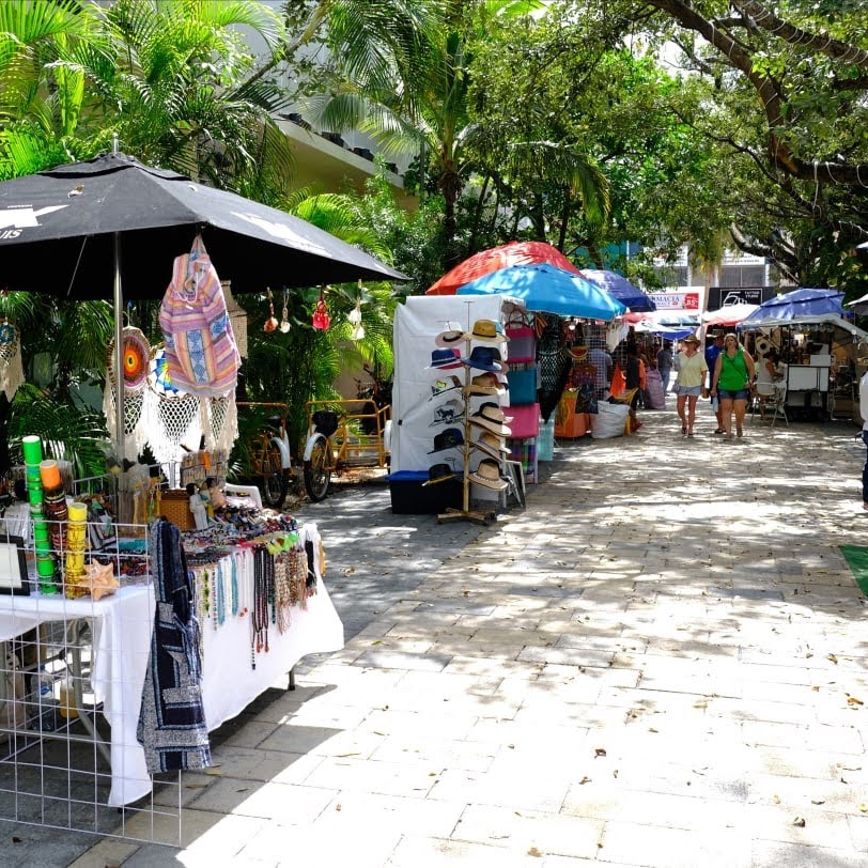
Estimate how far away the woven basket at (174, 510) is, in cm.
482.4
